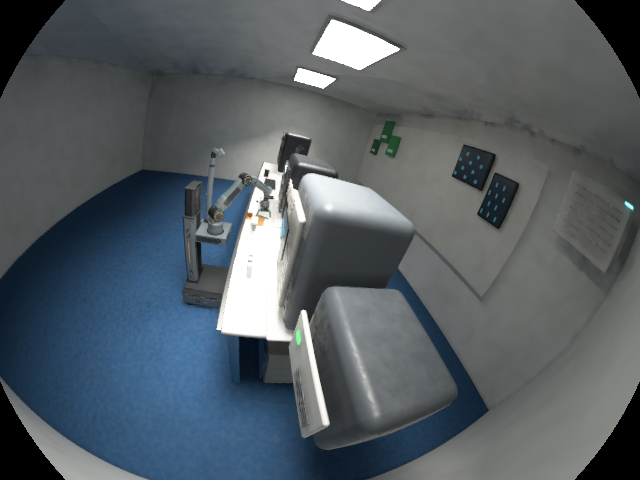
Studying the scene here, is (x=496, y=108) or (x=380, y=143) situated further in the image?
(x=380, y=143)

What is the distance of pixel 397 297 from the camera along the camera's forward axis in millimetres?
775

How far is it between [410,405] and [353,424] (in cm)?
15.0

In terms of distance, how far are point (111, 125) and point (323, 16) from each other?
5140 millimetres

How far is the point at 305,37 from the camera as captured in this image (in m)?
1.640

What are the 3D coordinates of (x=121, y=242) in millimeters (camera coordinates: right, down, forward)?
(-2925, 37, 2130)

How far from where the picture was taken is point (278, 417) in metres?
1.212

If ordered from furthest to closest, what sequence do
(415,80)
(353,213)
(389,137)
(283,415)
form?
1. (389,137)
2. (415,80)
3. (283,415)
4. (353,213)

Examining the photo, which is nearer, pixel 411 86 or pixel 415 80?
pixel 415 80

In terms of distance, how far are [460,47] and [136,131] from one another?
703.5cm

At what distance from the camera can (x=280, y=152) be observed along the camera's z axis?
12.559 feet

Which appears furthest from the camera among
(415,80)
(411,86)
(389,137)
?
(389,137)

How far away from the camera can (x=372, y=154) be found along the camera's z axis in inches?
205.11

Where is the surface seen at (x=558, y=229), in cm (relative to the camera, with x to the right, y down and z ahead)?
(219.1, -9.6, 102.9)

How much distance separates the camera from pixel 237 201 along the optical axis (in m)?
4.423

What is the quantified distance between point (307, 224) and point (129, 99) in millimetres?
6223

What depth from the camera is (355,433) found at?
0.365 m

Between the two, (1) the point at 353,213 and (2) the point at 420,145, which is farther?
(2) the point at 420,145

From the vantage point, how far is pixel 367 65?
2.001 m

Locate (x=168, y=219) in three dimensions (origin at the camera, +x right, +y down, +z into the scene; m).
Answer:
(-2.651, -0.359, 3.020)

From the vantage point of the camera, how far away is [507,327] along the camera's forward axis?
1586mm

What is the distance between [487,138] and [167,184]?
656.9 centimetres

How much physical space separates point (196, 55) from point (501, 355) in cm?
654.8
